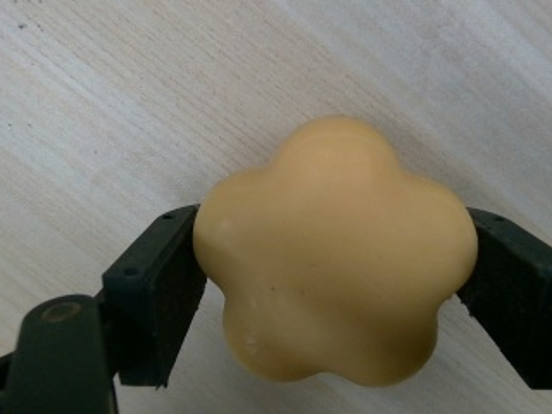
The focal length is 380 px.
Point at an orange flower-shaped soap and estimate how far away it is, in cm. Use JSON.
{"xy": [337, 244], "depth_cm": 6.8}
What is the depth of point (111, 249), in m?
0.12
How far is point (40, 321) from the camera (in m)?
0.06
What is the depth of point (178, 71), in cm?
10.5
